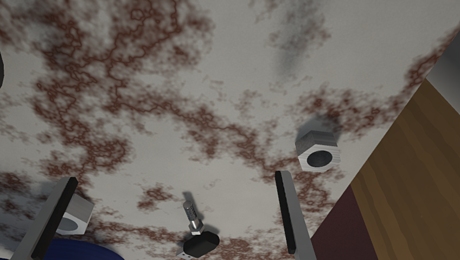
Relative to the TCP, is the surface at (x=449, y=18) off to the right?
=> yes
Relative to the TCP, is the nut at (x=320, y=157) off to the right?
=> yes
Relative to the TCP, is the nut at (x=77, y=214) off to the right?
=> no
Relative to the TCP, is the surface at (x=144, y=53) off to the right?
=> no
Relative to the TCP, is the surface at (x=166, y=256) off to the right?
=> no
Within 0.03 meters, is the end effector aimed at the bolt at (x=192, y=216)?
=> no
